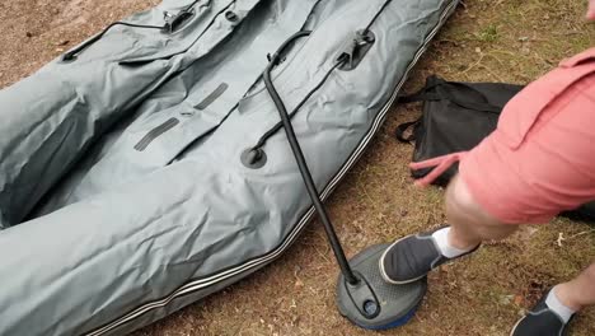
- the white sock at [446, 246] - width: 0.1 m.
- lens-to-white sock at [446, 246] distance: 2.3 m.
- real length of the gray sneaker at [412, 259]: 0.3 m.
